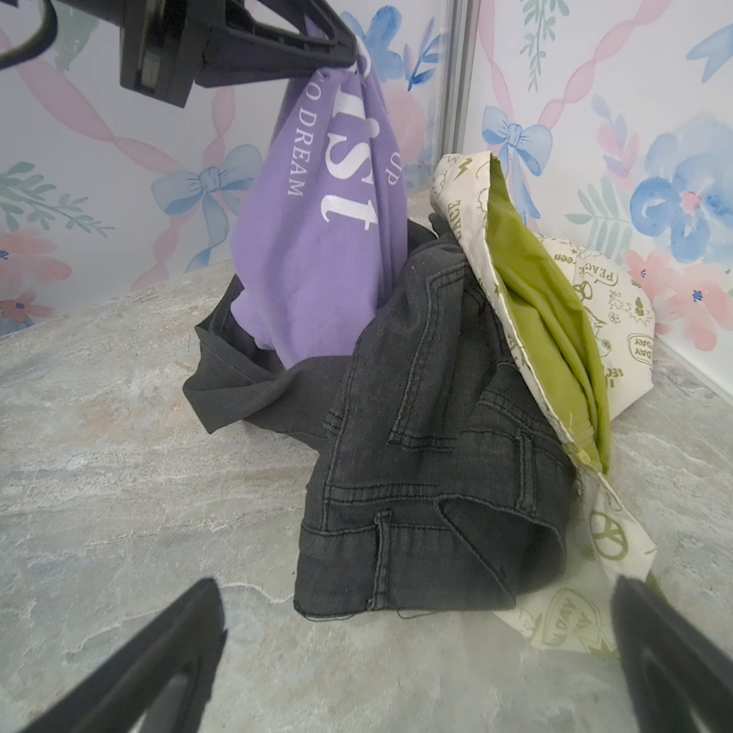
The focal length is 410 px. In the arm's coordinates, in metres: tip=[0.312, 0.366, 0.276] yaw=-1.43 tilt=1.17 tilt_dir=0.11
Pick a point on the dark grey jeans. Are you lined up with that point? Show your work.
Dark grey jeans: at (435, 444)
Spot straight below the gripper: (391, 691)
Error right in the image ≈ 0.024 m
Error up in the image ≈ 0.120 m
Image right, in the arm's axes = (cos(yaw), sin(yaw)) = (cos(-1.43), sin(-1.43)) = (0.140, -0.990)
Image up, in the arm's axes = (-sin(yaw), cos(yaw)) = (0.990, 0.140)
Move = error right × image right + error up × image up = 0.024 × (0.140, -0.990) + 0.120 × (0.990, 0.140) = (0.122, -0.007) m
New position = tip + move = (0.312, 0.366) + (0.122, -0.007) = (0.434, 0.359) m
Length of the move = √(0.122² + (-0.007)²) = 0.122 m
Lined up (within 0.02 m)? 0.122 ≥ 0.02, so no
